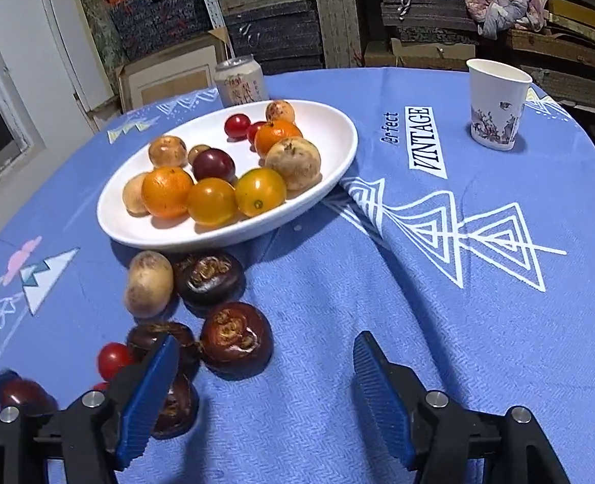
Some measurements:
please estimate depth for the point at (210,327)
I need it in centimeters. 16 cm
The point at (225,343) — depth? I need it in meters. 0.15 m
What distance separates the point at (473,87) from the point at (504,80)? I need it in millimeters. 42 mm
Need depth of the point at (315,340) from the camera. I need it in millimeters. 167 mm
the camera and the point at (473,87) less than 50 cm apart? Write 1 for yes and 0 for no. 1
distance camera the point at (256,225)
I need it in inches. 8 in
